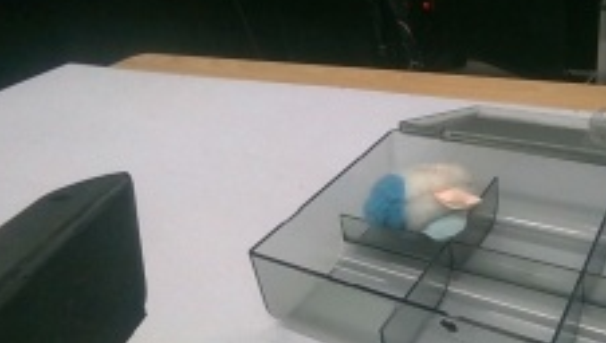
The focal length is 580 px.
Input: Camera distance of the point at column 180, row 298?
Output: About 29.6 centimeters from the camera.
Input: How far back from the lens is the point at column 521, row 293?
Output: It's about 24.0 centimeters away.
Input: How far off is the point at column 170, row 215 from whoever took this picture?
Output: The depth is 37.1 centimeters.
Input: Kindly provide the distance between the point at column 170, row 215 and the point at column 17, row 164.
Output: That's roughly 18.9 centimeters.
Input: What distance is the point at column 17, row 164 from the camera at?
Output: The depth is 48.7 centimeters.
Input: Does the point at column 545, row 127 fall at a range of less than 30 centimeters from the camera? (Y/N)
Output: N
